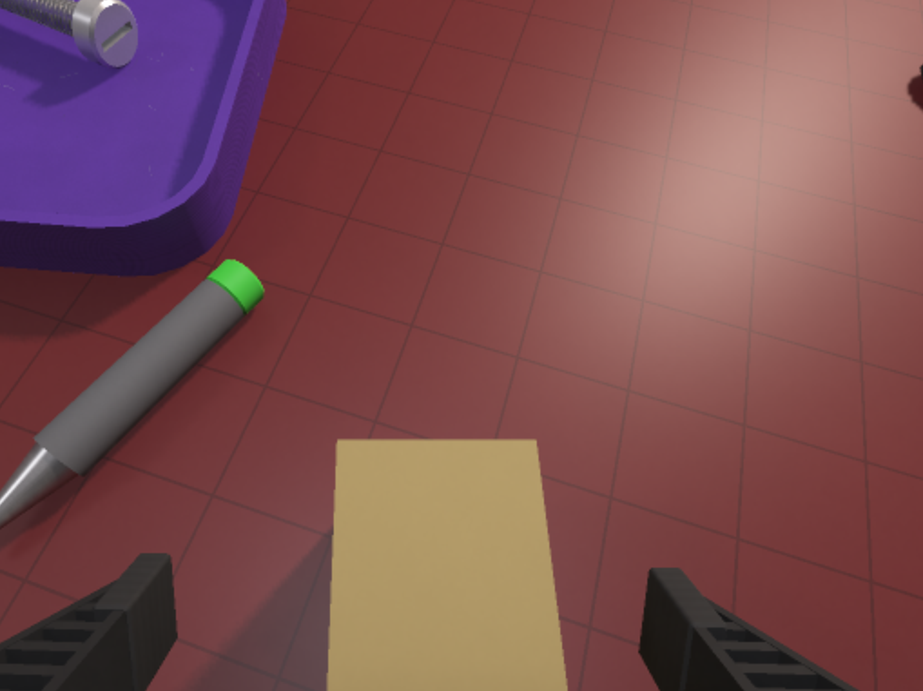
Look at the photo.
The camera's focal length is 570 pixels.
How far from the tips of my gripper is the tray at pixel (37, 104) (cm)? Around 21.6 centimeters.
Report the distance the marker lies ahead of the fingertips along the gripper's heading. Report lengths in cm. Around 3.7 centimeters.
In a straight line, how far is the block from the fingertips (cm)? Around 2.5 centimeters.
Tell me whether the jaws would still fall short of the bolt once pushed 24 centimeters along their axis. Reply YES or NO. NO.
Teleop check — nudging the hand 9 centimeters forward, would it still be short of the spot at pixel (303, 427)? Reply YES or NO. NO.
